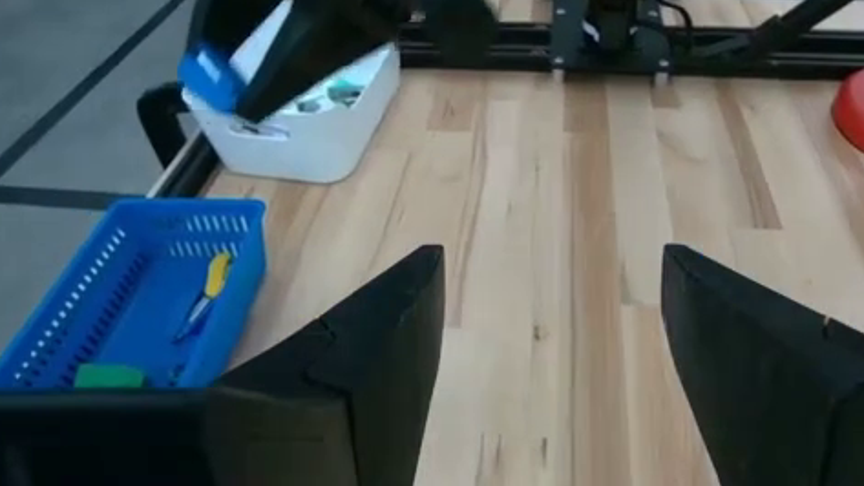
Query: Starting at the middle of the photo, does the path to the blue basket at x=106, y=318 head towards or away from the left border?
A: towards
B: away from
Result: A
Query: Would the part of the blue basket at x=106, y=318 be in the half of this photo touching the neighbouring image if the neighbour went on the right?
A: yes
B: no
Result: B
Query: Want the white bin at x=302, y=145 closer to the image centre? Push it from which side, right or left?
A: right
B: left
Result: B
